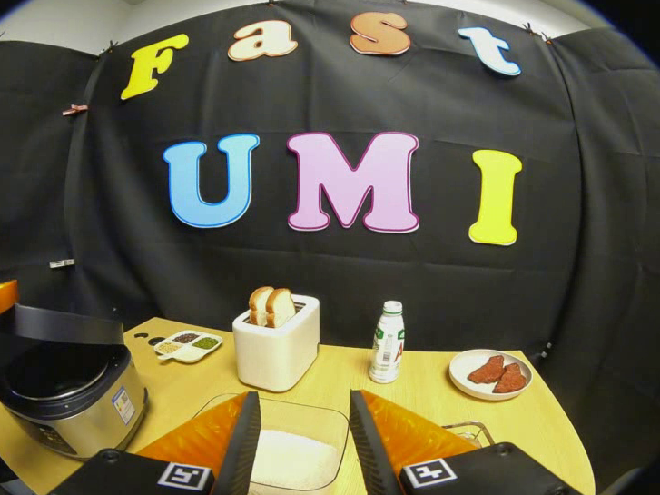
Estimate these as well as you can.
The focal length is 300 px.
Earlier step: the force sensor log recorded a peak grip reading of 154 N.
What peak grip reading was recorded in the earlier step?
The peak grip reading recorded was 154 N.
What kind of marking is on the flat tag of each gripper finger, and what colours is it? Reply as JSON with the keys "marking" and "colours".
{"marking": "square fiducial-style pattern", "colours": ["black", "white"]}
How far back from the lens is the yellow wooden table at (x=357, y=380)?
about 57.9 centimeters
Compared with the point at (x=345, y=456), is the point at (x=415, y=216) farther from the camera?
yep
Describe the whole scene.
A gripper with orange and black fingers reaches toward a table holding kitchen items, including a white toaster with bread in it, a bottle, a rice cooker, a clear container of white contents, a sectioned dish and a bowl of brown food. Behind the table hangs a dark cloth with large colourful letters on it.
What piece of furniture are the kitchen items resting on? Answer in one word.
Table
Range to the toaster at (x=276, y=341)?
about 48.5 centimeters
